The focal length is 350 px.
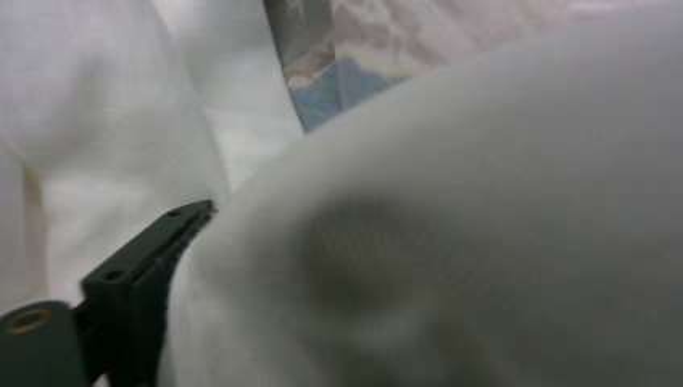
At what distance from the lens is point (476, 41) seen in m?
0.142

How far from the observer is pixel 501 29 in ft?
0.469

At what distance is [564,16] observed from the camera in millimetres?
135
